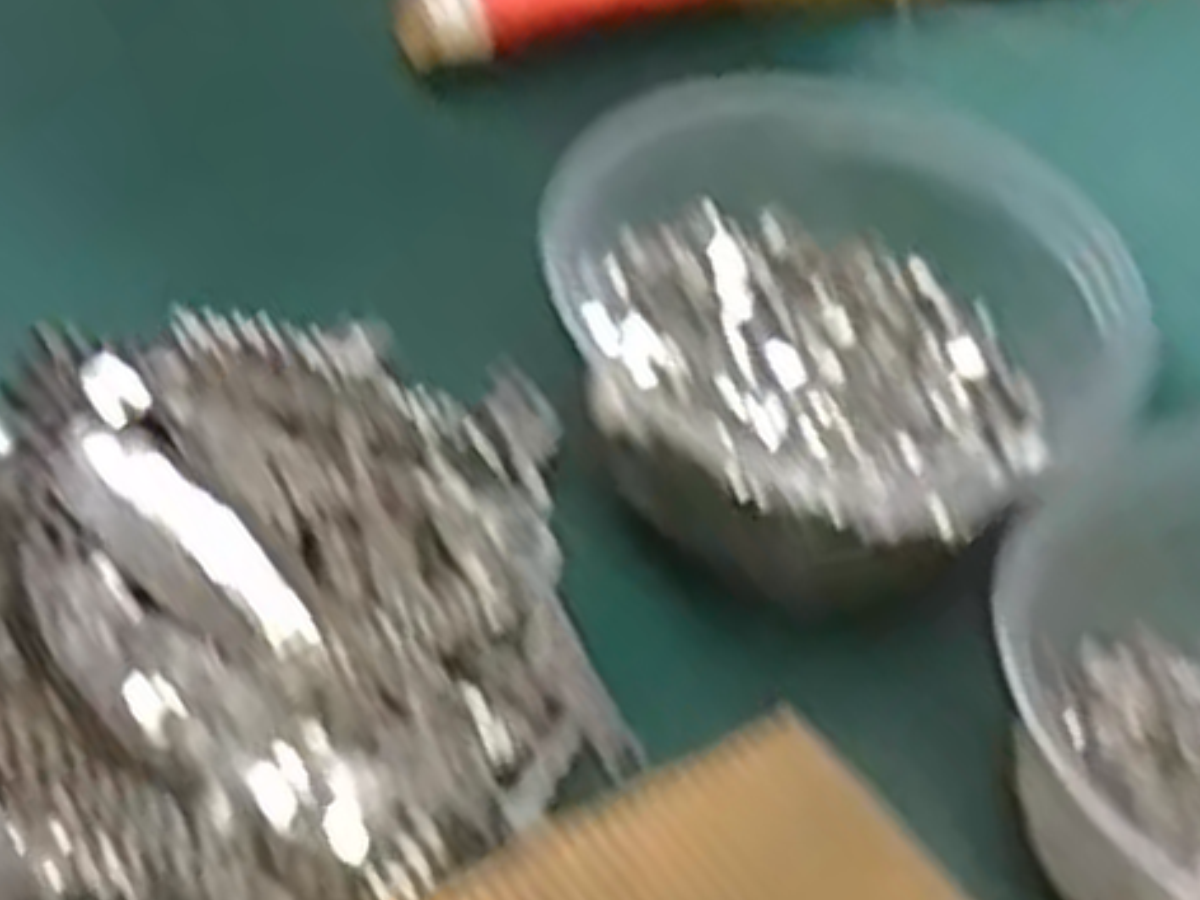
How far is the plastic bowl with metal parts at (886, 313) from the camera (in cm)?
46.7
